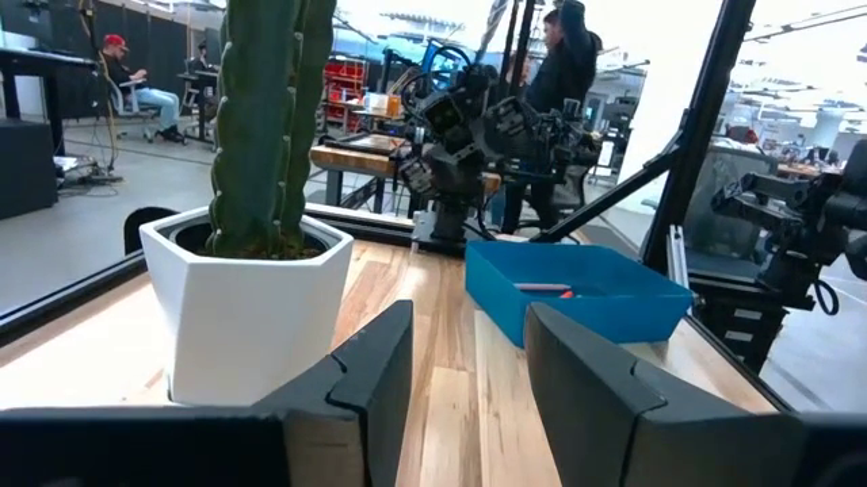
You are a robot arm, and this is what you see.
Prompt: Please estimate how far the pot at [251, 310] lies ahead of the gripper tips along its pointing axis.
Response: 15.1 centimeters

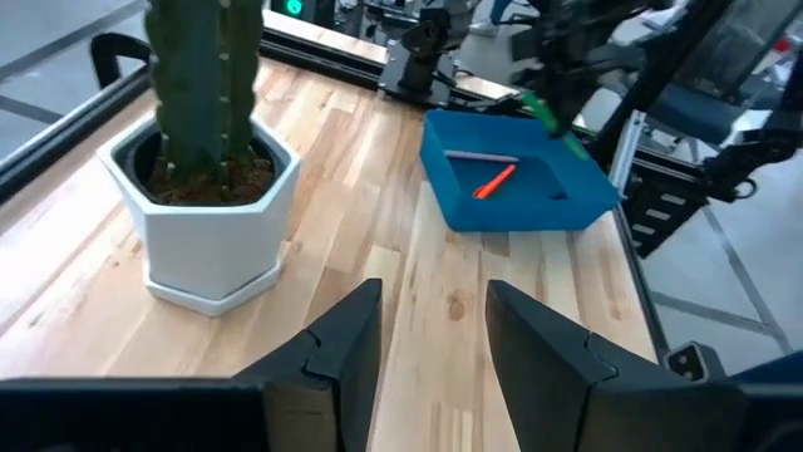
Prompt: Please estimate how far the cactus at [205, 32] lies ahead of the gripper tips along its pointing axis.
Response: 15.1 centimeters

